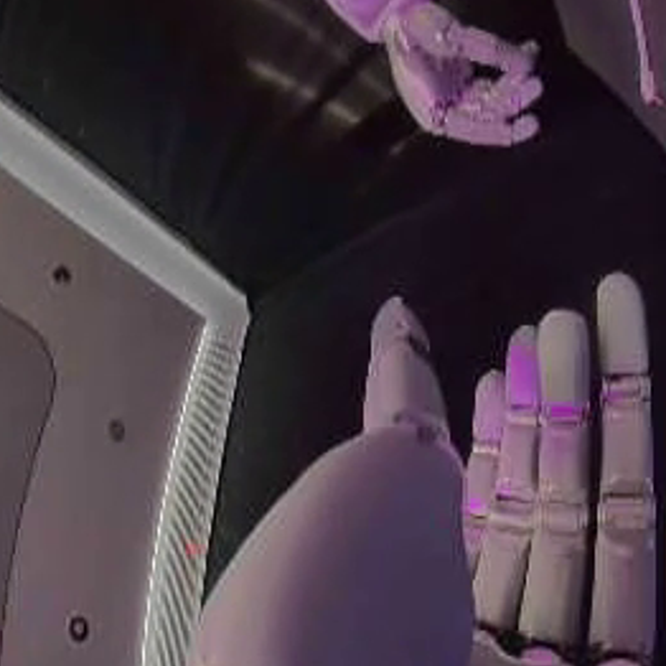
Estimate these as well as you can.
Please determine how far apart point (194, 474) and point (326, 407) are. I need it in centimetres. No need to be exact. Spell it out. Sixty-six centimetres
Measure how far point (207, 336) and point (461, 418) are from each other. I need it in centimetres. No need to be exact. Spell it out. One hundred eighteen centimetres
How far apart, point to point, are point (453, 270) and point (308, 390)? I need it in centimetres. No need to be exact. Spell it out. Fifty-two centimetres
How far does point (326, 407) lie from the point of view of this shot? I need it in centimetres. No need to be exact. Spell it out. Ninety-seven centimetres
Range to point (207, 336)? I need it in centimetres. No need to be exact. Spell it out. One hundred fifty centimetres
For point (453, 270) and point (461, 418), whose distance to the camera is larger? Point (453, 270)
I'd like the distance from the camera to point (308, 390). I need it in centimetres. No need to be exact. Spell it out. One hundred seven centimetres
